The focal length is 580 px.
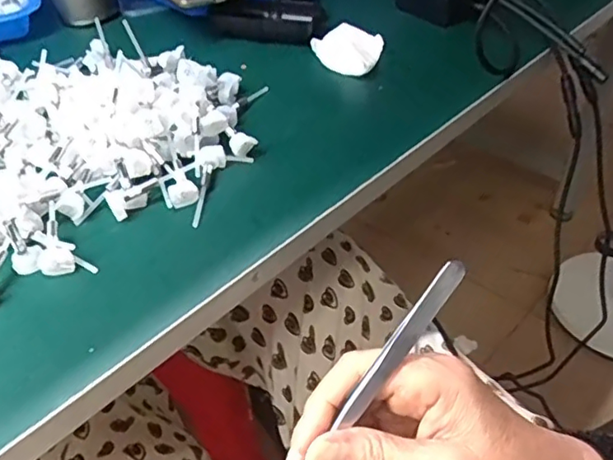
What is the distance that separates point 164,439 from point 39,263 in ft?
0.781

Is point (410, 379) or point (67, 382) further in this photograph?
point (67, 382)

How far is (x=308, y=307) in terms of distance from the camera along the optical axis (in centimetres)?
51.4

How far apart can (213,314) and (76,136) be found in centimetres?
17.1

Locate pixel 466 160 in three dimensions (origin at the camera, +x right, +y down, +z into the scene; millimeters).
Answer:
(374, -163, 1361)

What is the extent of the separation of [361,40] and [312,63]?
49 millimetres

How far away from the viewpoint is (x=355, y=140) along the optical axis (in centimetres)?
44.0

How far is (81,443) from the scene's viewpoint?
494mm

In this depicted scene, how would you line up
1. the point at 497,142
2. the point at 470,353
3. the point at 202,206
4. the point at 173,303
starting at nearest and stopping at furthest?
the point at 173,303
the point at 202,206
the point at 470,353
the point at 497,142

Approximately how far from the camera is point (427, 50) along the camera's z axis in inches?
21.25

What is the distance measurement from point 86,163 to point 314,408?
0.795 feet

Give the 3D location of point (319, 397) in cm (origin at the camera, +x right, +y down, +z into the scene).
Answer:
(0.6, 7.4, 25.8)

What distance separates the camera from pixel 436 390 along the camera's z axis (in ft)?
0.831

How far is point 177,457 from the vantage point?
49.6 cm

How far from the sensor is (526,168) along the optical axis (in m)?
1.304

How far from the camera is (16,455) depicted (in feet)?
0.871

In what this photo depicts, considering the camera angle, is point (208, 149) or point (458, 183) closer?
point (208, 149)

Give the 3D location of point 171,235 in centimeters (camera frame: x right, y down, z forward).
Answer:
(-8.5, 0.3, 36.6)

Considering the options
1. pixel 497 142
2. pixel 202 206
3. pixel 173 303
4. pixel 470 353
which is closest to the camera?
pixel 173 303

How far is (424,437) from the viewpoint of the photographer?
0.837 feet

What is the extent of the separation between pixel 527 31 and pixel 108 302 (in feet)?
1.351

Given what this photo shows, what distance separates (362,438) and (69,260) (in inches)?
7.90

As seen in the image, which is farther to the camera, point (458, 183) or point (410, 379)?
point (458, 183)
